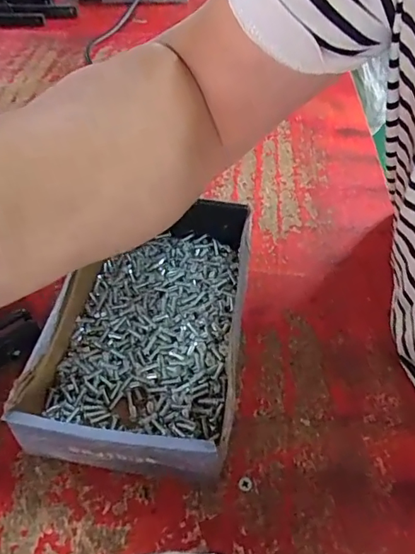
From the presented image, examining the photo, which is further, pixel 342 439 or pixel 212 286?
pixel 212 286

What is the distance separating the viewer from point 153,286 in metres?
0.373

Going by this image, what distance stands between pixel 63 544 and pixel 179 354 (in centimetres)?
12.8

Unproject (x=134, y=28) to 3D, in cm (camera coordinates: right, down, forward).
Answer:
(-11.6, -39.3, 74.0)

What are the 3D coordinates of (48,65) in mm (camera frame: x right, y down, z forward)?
(-218, -291, 645)

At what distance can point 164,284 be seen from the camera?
0.371m

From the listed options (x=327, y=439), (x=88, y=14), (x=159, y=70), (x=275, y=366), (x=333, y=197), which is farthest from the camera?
(x=88, y=14)

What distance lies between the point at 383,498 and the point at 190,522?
11.2cm

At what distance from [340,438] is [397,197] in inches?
7.03

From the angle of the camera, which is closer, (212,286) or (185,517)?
(185,517)

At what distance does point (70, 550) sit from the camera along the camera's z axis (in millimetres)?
265

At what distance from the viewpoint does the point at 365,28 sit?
253mm

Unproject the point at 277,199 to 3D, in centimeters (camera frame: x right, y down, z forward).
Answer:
(6.8, -7.6, 46.5)

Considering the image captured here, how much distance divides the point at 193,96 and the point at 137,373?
0.590 ft

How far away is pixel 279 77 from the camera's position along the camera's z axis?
0.283m

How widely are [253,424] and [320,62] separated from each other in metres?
0.224

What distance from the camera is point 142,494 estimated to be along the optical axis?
0.936 ft

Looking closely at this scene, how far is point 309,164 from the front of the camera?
19.75 inches

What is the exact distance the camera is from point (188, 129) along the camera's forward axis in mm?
263

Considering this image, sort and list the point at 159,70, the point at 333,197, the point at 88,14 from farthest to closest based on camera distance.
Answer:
the point at 88,14, the point at 333,197, the point at 159,70

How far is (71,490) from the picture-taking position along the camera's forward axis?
0.286 m

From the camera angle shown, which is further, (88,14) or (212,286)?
(88,14)

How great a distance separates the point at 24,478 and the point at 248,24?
290 millimetres
